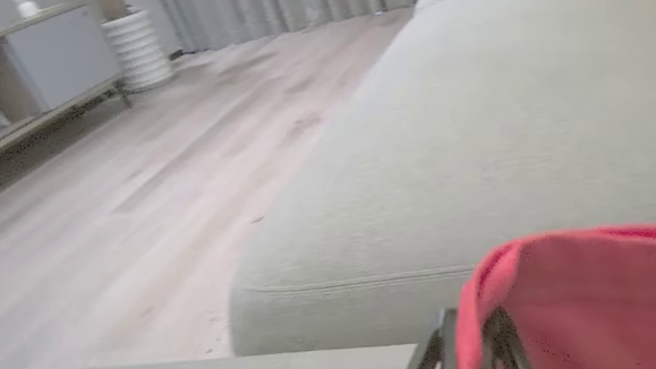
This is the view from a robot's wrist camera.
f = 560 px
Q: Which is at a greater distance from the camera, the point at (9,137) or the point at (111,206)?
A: The point at (9,137).
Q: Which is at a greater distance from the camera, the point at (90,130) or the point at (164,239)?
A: The point at (90,130).
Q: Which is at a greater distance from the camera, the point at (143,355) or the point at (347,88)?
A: The point at (347,88).
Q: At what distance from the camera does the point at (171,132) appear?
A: 2.49 meters.
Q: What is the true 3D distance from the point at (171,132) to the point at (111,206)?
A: 0.63 meters.
